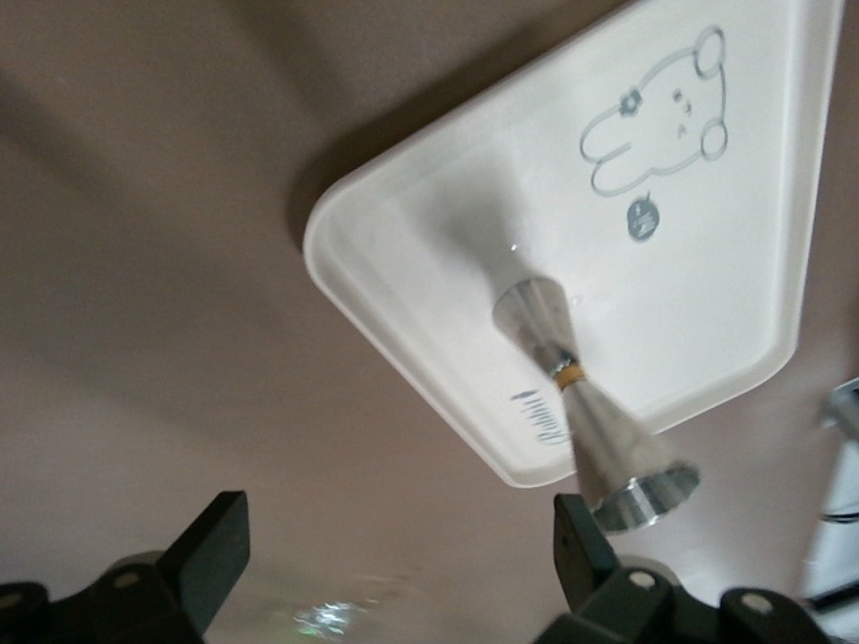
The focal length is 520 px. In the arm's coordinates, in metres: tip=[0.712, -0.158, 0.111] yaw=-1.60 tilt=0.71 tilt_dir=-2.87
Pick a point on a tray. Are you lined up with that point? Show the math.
Tray: at (404, 289)
Going straight down, the gripper lands at: (352, 313)
Offset right in the picture ~ 0.026 m
Offset up in the picture ~ 0.001 m
Picture right, in the arm's axes = (cos(yaw), sin(yaw)) = (cos(-1.60), sin(-1.60)) = (-0.029, -1.000)
Picture up, in the arm's axes = (-sin(yaw), cos(yaw)) = (1.000, -0.029)
Move = offset right * picture right + offset up * picture up = 0.026 * (-0.029, -1.000) + 0.001 * (1.000, -0.029) = (0.000, -0.026) m
Target = tip + move = (0.712, -0.158) + (0.000, -0.026) = (0.712, -0.184) m
Length of the move = sqrt(0.000**2 + (-0.026)**2) = 0.026 m
Lined up (within 0.02 m)? 0.026 >= 0.02, so no
